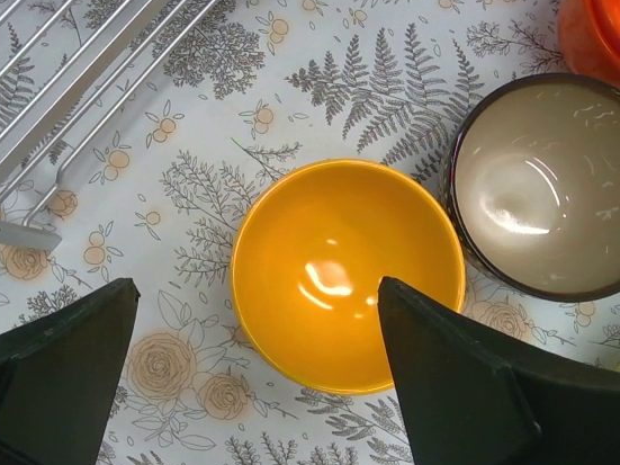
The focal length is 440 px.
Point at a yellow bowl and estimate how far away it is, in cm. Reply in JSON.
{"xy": [341, 224], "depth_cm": 25.2}
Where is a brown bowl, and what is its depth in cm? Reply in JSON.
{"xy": [531, 182], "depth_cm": 26.5}
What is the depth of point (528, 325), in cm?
26.2
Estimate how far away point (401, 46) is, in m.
0.28
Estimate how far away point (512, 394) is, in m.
0.07
